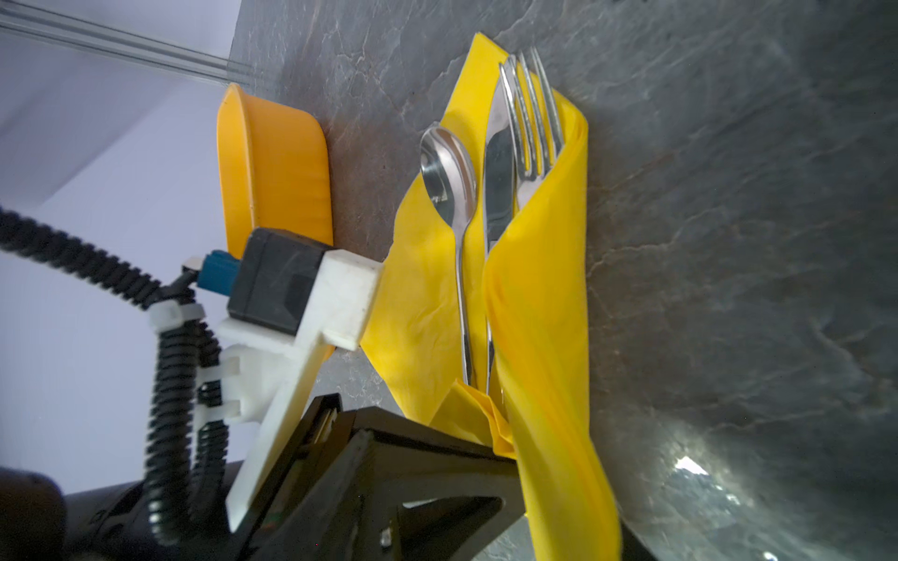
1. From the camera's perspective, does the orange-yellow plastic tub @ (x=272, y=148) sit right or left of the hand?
Left.
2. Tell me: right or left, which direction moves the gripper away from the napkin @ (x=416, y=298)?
Right.
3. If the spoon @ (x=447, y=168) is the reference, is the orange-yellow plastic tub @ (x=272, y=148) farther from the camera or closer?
Farther.
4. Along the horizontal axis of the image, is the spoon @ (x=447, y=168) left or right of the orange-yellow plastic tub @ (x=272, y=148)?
Right.
